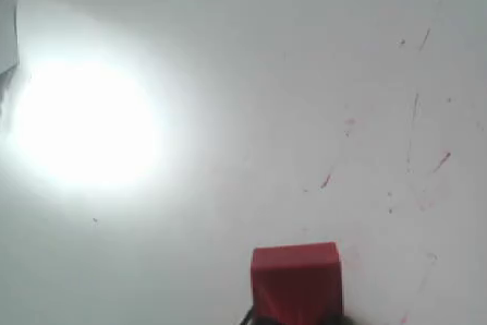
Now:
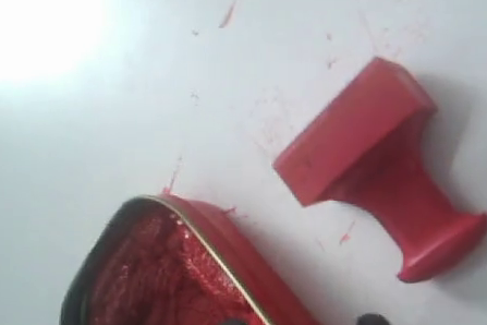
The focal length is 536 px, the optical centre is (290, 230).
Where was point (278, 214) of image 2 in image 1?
[356, 306]
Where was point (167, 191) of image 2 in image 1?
hidden
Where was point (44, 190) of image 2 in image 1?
[194, 295]
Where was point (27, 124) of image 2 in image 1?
[186, 251]
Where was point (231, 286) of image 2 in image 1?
out of view
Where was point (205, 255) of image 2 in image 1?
out of view
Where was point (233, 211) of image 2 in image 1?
hidden
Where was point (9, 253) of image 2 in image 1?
out of view
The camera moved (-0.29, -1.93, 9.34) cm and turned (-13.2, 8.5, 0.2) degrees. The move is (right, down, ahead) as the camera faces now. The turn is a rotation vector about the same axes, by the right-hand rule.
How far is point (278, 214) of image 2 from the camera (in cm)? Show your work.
In image 1: (356, 306)
Lens distortion: small
Corrected for the turn = (356, 306) rotated by (13.2, -8.5, -0.2) degrees = (276, 181)
Shift in y = 181 - 214 = -33 px
Pixels from centre = 181 - 230 = -49 px
Depth = (focal length · move down - pixels from centre · move ahead) / shift = (536 · (-1.93) - (-49) · 9.34) / (-33) = (-1034.48 - (-457.66)) / (-33) = -576.82 / (-33) = 17.5 cm
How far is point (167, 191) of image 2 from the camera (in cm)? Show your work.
In image 1: hidden, so can't triangulate
Estimated depth ≈ 20.2 cm
